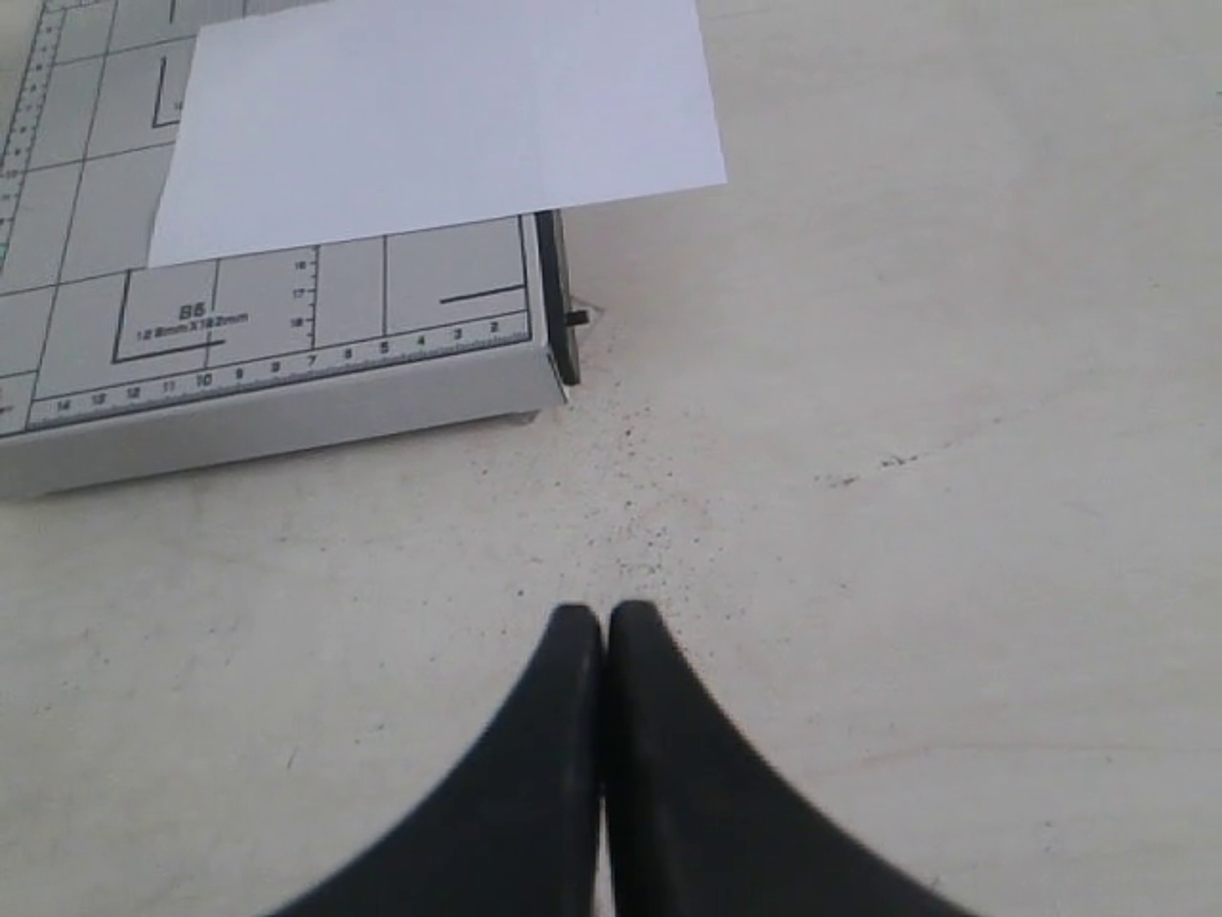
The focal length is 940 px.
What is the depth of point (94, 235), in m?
0.284
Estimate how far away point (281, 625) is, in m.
0.255
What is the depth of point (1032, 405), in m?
0.250
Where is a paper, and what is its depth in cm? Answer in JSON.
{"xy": [346, 119], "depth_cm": 29.2}
